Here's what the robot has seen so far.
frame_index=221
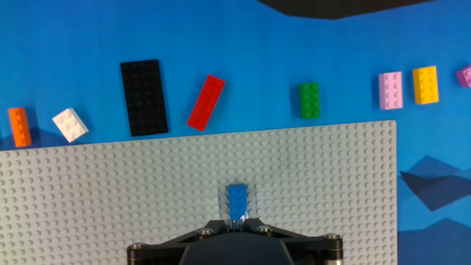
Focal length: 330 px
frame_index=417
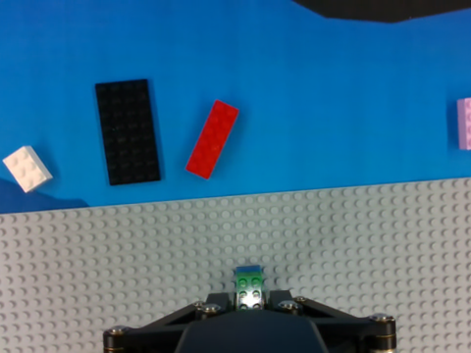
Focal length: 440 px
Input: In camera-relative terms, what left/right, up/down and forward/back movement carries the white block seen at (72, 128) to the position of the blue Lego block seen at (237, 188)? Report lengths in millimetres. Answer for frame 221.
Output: 138 mm right; 54 mm down; 20 mm forward
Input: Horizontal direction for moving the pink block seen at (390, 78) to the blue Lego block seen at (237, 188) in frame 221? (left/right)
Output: Left
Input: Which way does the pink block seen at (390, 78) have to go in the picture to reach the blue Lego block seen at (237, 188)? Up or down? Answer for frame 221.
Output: Down
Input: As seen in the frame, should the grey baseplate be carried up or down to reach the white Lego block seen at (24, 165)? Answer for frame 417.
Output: Up
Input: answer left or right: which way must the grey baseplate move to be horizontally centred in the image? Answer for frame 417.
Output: Right
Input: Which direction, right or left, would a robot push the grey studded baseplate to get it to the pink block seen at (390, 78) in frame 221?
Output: Right
